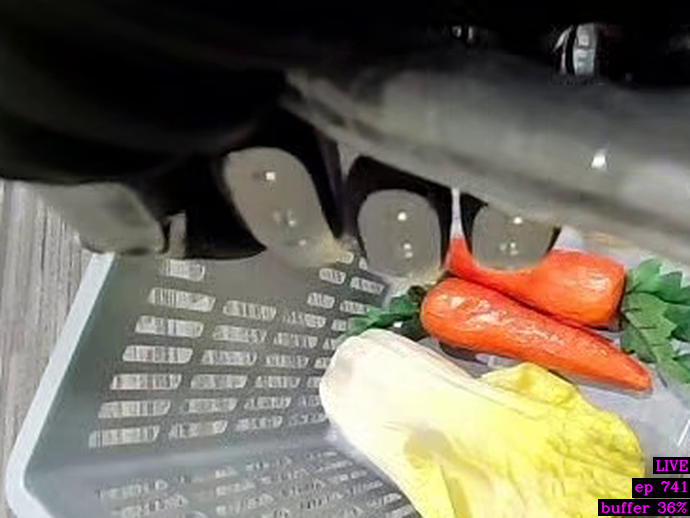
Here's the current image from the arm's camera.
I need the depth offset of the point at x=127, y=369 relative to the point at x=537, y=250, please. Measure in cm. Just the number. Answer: 18.7
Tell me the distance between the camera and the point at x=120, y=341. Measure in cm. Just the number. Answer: 26.8
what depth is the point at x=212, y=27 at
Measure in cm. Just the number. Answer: 5.8
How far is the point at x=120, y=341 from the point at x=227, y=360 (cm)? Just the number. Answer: 5.9
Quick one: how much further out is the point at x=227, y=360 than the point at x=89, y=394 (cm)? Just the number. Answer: 4.5
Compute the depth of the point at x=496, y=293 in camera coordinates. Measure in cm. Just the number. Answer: 35.3
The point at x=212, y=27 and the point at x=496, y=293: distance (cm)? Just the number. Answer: 31.7
